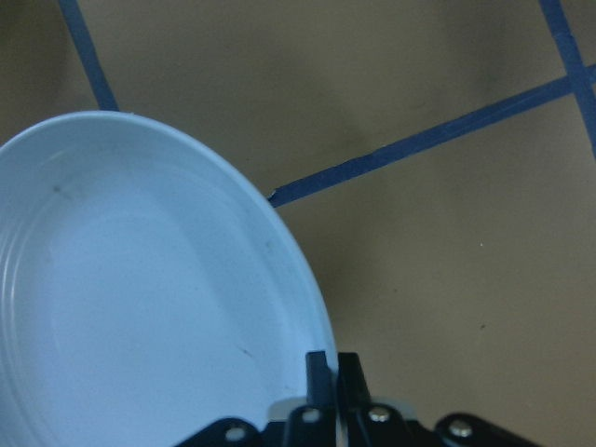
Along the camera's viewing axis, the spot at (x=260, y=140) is 240 mm out.
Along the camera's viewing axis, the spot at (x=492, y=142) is 234 mm out.
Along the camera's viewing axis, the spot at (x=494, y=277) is 239 mm out.
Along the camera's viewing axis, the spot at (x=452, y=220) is 238 mm out.
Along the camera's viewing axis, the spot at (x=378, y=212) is 239 mm out.
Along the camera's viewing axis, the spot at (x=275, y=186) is 241 mm out.
